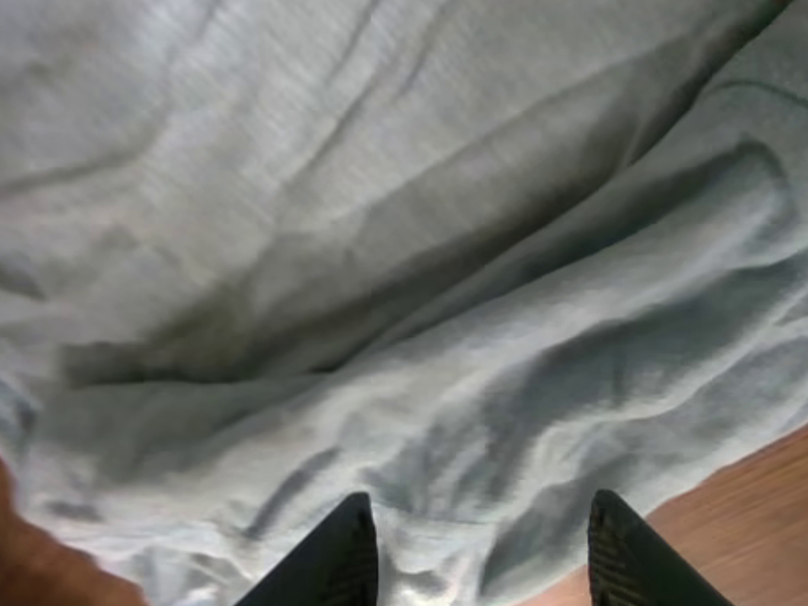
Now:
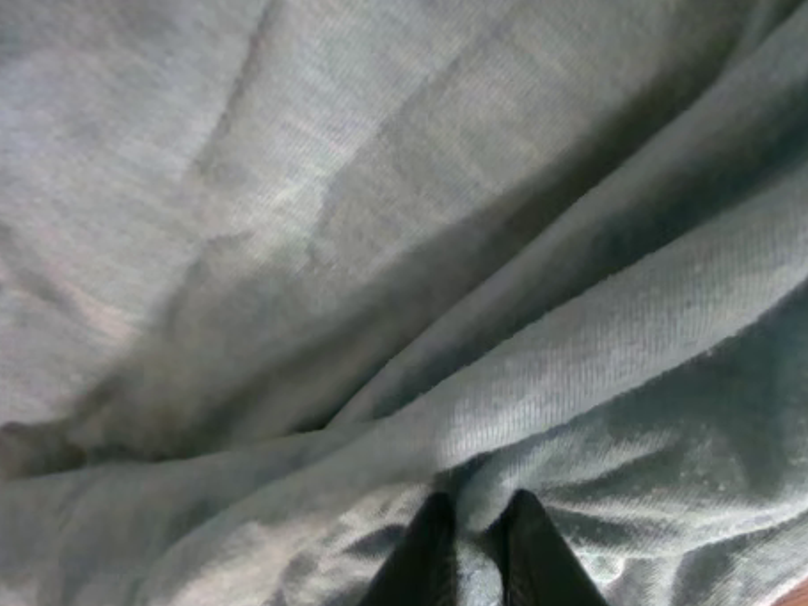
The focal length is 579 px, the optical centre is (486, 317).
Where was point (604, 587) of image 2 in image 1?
[510, 514]
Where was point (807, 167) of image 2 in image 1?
[643, 242]
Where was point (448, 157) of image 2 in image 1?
[444, 206]
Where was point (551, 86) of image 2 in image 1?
[510, 175]
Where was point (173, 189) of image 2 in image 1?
[267, 199]
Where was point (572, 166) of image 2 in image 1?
[517, 222]
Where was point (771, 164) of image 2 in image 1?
[627, 238]
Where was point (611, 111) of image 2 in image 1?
[543, 194]
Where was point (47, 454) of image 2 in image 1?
[124, 369]
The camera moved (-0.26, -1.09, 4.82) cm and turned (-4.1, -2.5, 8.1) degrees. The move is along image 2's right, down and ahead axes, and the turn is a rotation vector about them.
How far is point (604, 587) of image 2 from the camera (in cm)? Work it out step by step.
In image 1: (510, 514)
Lens distortion: small
With the camera's turn undone = (510, 514) rotated by (4.1, 2.5, -8.1) degrees = (559, 463)
Shift in y = 463 - 587 = -124 px
Pixels from centre = 463 - 317 = 146 px
Depth = (focal length * move down - pixels from centre * move ahead) / shift = (579 * (-1.09) - 146 * 4.82) / (-124) = (-631.11 - 703.72) / (-124) = -1334.83 / (-124) = 10.8 cm
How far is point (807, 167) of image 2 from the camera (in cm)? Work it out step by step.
In image 1: (643, 242)
Lens distortion: small
With the camera's turn undone = (643, 242) rotated by (4.1, 2.5, -8.1) degrees = (657, 174)
Shift in x = 657 - 807 = -150 px
Pixels from centre = 657 - 486 = 171 px
Depth = (focal length * move right - pixels from centre * move ahead) / shift = (579 * (-0.26) - 171 * 4.82) / (-150) = (-150.54 - 824.22) / (-150) = -974.76 / (-150) = 6.5 cm
